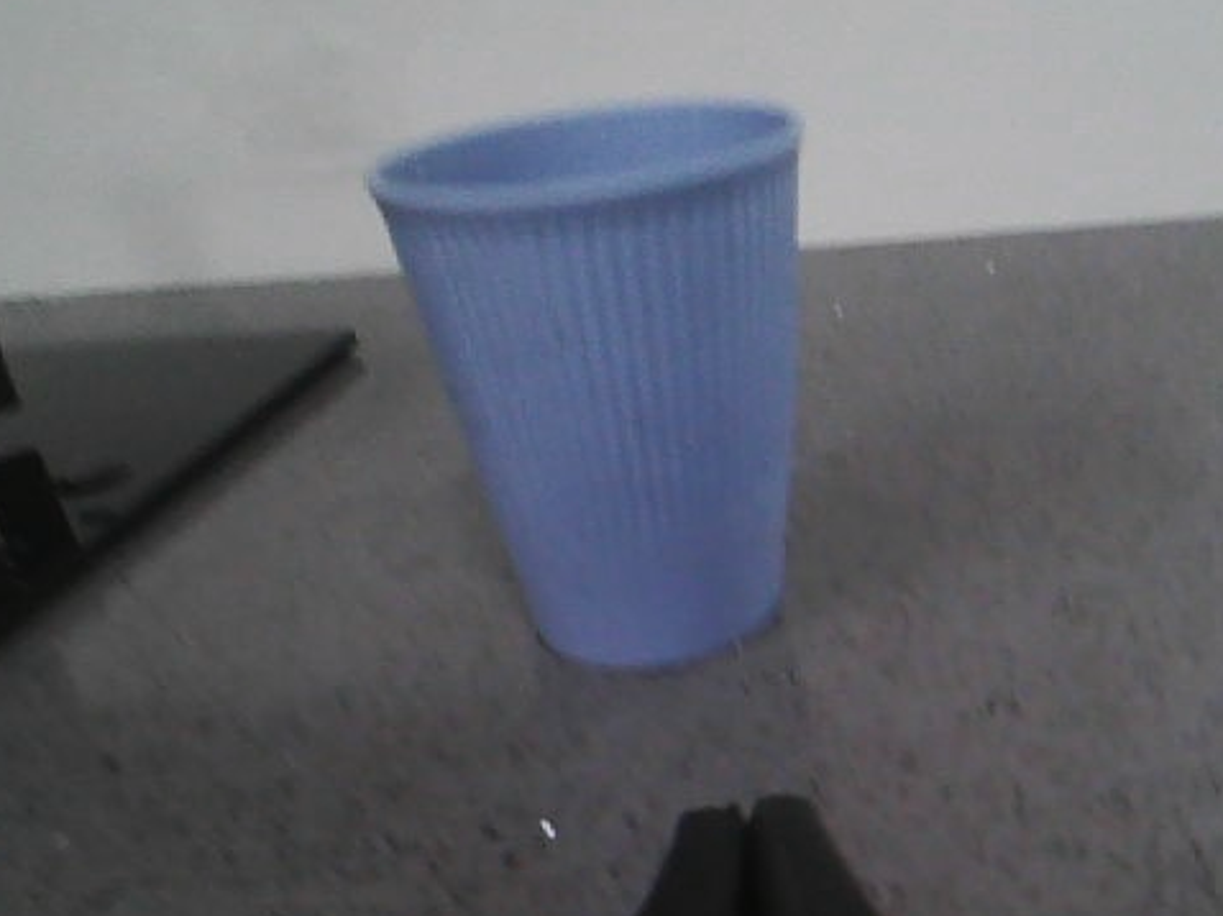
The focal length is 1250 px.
(1) Determine whether the pale blue ribbed cup at pixel (599, 257) is narrower than 9.2cm.
[A] Yes
[B] No
Solution: [A]
(2) How far does the pale blue ribbed cup at pixel (599, 257) lie from the point of view of this shot?
[A] 21cm
[B] 34cm
Solution: [A]
(3) Tell me how long the pale blue ribbed cup at pixel (599, 257) is, end to end.
[A] 5cm
[B] 18cm
[C] 12cm
[D] 8cm
Solution: [C]
